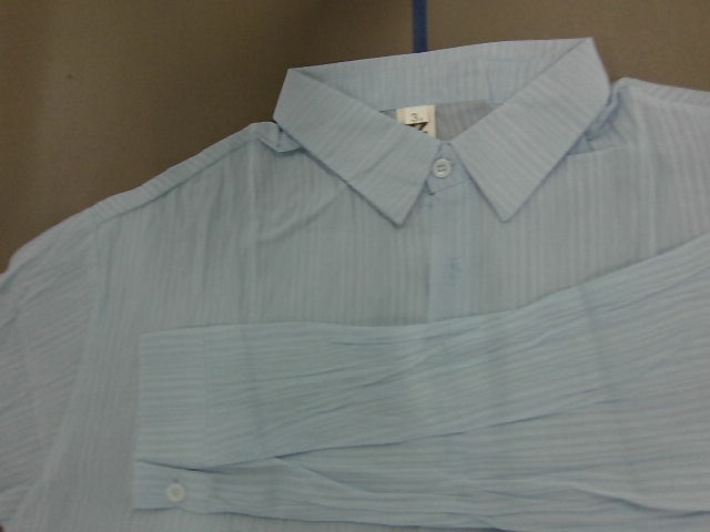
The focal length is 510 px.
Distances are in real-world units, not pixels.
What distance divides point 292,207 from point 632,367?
0.231 m

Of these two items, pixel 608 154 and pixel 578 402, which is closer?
pixel 578 402

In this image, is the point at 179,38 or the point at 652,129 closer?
the point at 652,129

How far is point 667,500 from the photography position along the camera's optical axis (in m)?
0.269

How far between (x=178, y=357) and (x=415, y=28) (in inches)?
10.99

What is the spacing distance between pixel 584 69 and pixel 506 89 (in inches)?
1.88

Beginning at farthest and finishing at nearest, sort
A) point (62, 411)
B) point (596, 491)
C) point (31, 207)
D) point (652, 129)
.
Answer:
point (31, 207) → point (62, 411) → point (652, 129) → point (596, 491)

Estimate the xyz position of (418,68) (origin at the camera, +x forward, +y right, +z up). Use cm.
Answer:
(34.8, 4.2, 13.3)

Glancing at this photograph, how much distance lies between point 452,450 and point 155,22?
1.245 feet

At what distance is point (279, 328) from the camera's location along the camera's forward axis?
33.6cm

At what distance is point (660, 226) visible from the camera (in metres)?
0.304

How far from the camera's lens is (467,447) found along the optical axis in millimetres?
299

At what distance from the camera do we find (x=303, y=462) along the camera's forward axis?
0.315 meters

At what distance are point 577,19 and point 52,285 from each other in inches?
16.11

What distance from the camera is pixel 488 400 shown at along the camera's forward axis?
0.302 metres

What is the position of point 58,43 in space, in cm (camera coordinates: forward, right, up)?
(41.5, -24.2, 17.9)

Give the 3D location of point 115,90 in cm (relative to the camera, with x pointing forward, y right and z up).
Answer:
(39.5, -18.6, 13.5)

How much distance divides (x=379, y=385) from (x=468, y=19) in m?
0.253

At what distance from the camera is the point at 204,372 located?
0.341 meters

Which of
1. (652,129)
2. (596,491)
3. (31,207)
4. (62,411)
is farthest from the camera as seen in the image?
(31,207)

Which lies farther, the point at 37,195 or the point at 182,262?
the point at 37,195

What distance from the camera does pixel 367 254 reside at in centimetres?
33.5

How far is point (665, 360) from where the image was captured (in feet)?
0.949
